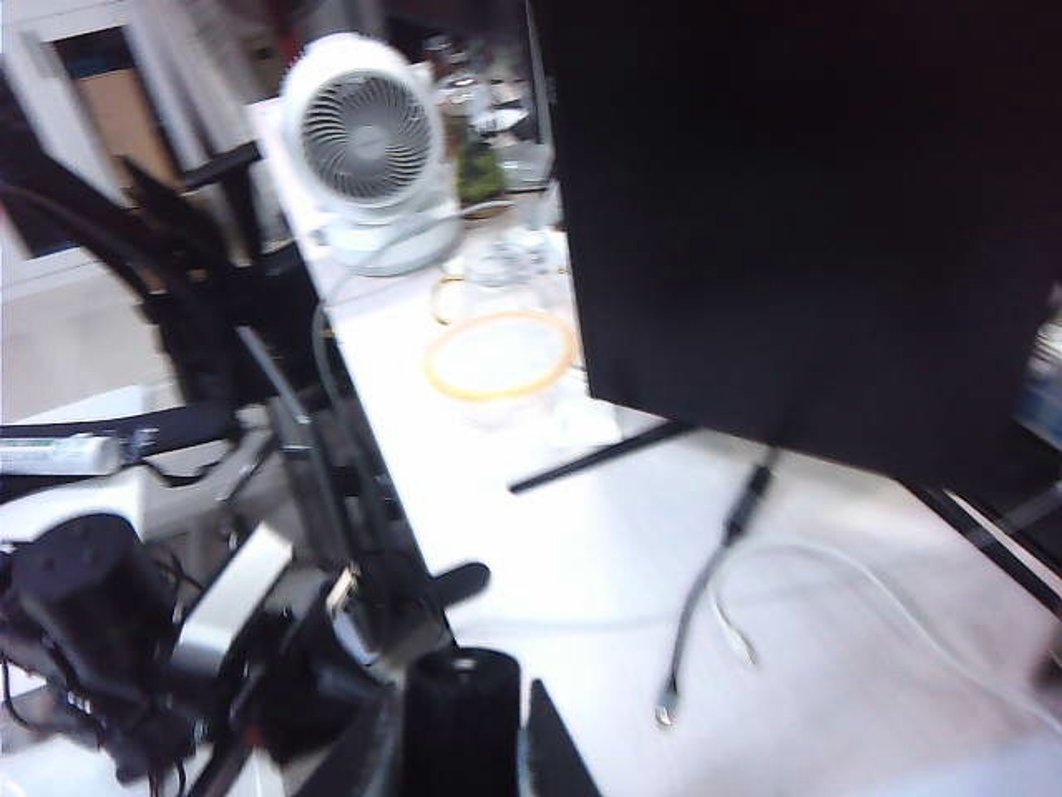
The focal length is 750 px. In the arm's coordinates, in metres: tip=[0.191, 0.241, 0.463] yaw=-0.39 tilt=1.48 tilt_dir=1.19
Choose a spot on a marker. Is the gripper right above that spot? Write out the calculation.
Marker: at (460, 703)
Spot straight below the gripper: (470, 690)
Error right in the picture ≈ 0.000 m
Error up in the picture ≈ -0.005 m
Picture right, in the arm's axes = (cos(yaw), sin(yaw)) = (cos(-0.39), sin(-0.39)) = (0.925, -0.380)
Picture up, in the arm's axes = (-sin(yaw), cos(yaw)) = (0.380, 0.925)
Move = error right × picture right + error up × picture up = 0.000 × (0.925, -0.380) + (-0.005) × (0.380, 0.925) = (-0.002, -0.005) m
Goal = tip + move = (0.191, 0.241) + (-0.002, -0.005) = (0.189, 0.236) m
Distance to move = √((-0.002)² + (-0.005)²) = 0.005 m
Lined up (within 0.02 m)? 0.005 < 0.02, so yes
